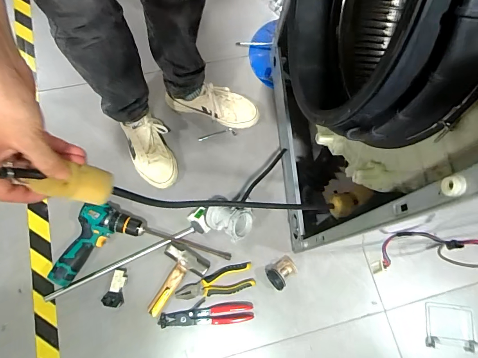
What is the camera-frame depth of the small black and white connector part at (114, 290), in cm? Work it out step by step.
Opposite edges: (126, 268), (108, 307)
Physical size parallel to the image plane ≈ 10.2 cm
Size in the image = √((126 - 108)² + (307 - 268)²) = 43 px
Focal length ≈ 320 px
Distance = focal length × physical size / size in the image = 320 × 10.2 / 43 = 75.9 cm
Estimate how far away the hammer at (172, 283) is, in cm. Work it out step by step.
Opposite edges: (148, 313), (208, 260)
Physical size parallel to the image plane ≈ 19.0 cm
Size in the image = √((208 - 148)² + (313 - 260)²) = 80 px
Distance = focal length × physical size / size in the image = 320 × 19.0 / 80 = 76.0 cm
